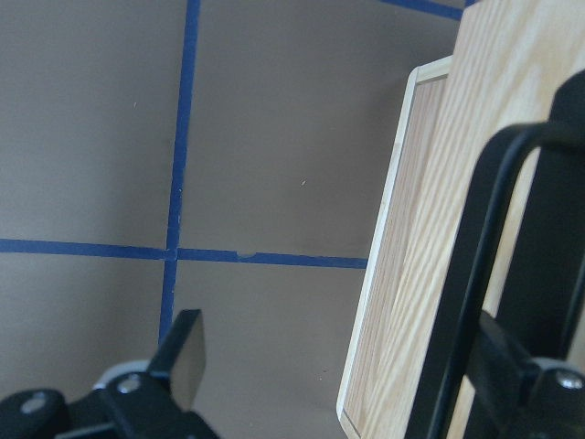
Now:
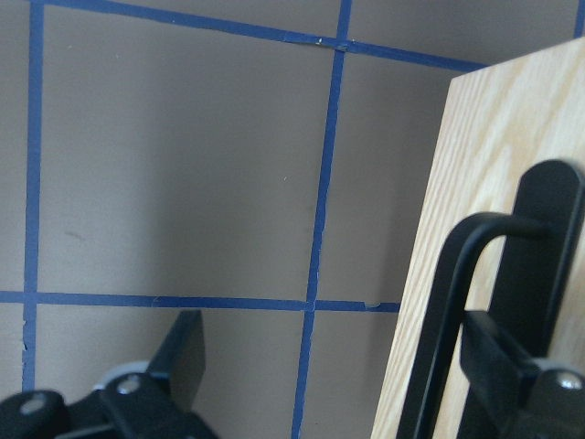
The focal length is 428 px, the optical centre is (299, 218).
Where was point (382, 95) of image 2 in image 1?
[251, 14]
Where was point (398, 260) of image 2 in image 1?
[274, 205]
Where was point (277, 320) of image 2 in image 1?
[132, 270]
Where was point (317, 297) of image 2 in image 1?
[179, 245]
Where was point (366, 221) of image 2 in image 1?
[236, 160]
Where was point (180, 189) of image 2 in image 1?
[4, 111]
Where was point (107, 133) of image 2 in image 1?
out of view
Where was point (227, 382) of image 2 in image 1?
[73, 340]
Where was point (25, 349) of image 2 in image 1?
out of view
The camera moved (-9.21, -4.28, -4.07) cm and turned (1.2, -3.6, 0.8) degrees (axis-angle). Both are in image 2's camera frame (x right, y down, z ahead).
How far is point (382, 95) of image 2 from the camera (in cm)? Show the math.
Same point in image 1: (251, 14)
Lens distortion: small
With the camera's turn undone = (251, 14) rotated by (-1.2, 3.6, -0.8) degrees = (276, 26)
Shift in x = 276 - 382 = -106 px
Pixels from centre = 276 - 299 = -23 px
Depth = (focal length * move right - pixels from centre * move ahead) / shift = (428 * (-9.21) - (-23) * (-4.07)) / (-106) = (-3941.88 - 93.61) / (-106) = -4035.49 / (-106) = 38.1 cm
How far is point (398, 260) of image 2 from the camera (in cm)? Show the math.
Same point in image 1: (274, 205)
Lens distortion: small
With the camera's turn undone = (274, 205) rotated by (-1.2, 3.6, -0.8) degrees = (301, 214)
Shift in x = 301 - 398 = -97 px
Pixels from centre = 301 - 299 = 2 px
Depth = (focal length * move right - pixels from centre * move ahead) / shift = (428 * (-9.21) - 2 * (-4.07)) / (-97) = (-3941.88 - (-8.14)) / (-97) = -3933.74 / (-97) = 40.6 cm
